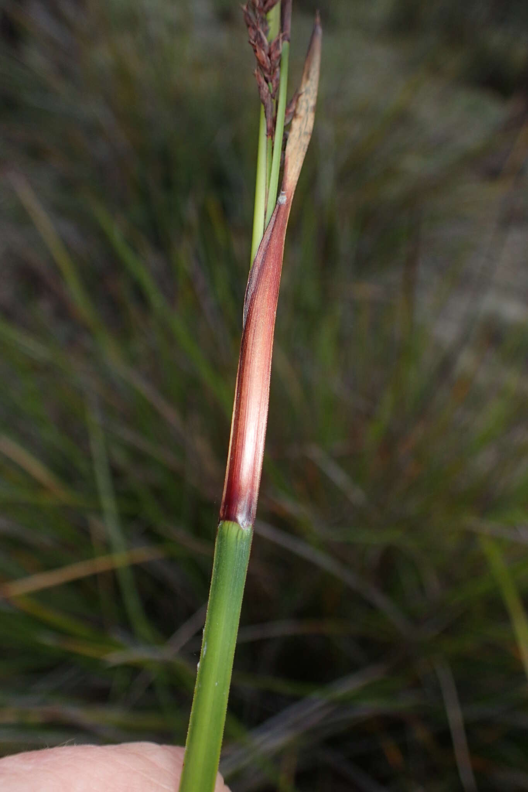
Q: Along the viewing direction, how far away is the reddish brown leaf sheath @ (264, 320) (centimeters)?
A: Depth: 12.2cm.
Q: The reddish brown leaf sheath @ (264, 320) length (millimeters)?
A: Looks like 73mm.
